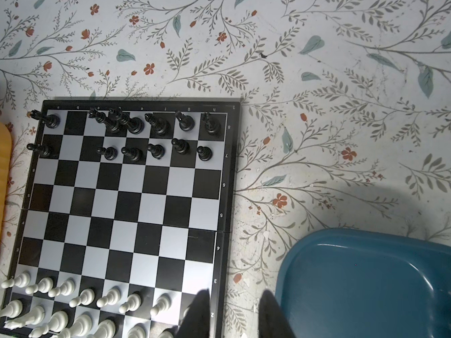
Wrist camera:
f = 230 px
gripper advance to level with the teal tray located at column 395, row 309: 0.08 m
required lateral move for the teal tray located at column 395, row 309: Right
wrist image vertical delta from the gripper axis to the teal tray located at column 395, row 309: 0.12 m down
